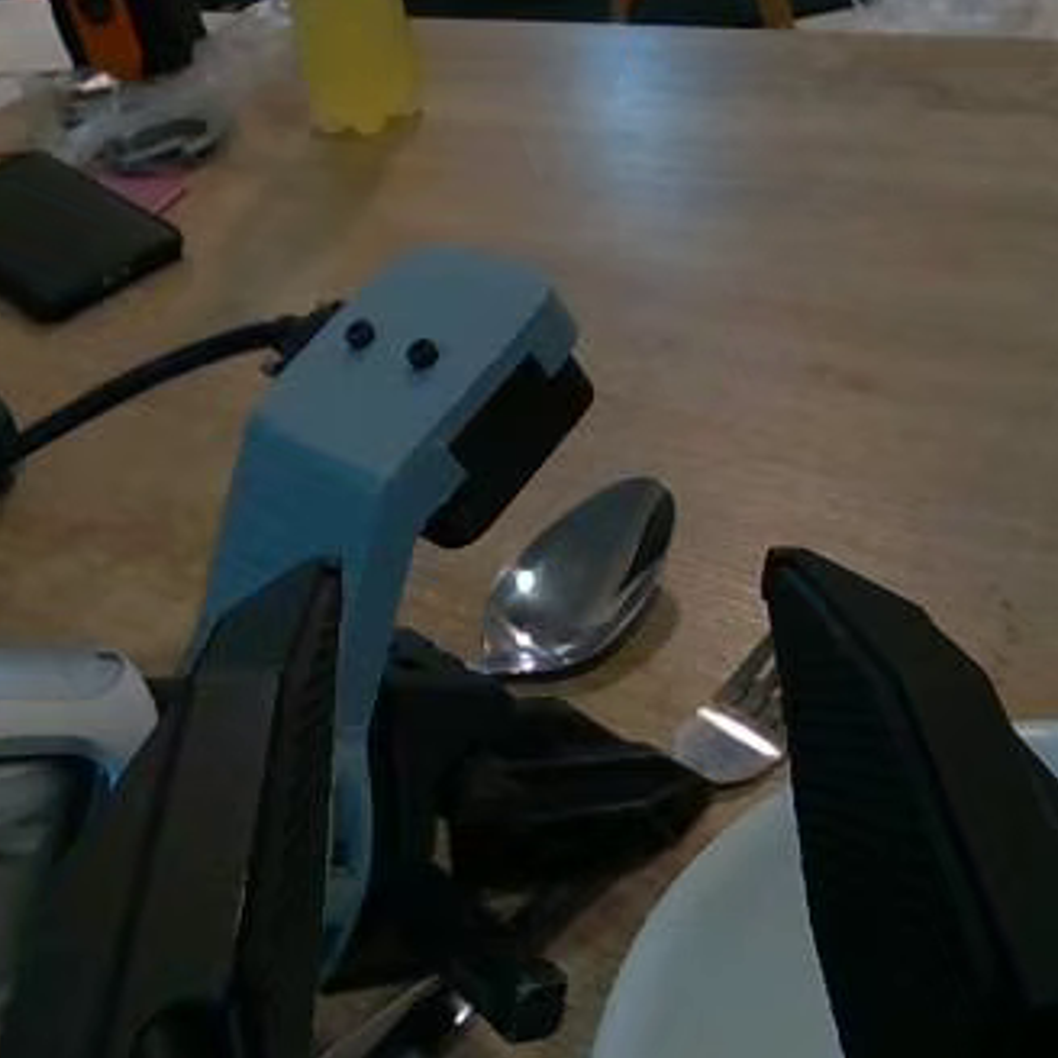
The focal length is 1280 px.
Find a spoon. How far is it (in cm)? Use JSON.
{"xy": [575, 595], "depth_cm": 31.1}
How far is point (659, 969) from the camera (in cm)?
19.3
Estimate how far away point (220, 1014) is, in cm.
6.4
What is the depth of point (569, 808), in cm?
24.0
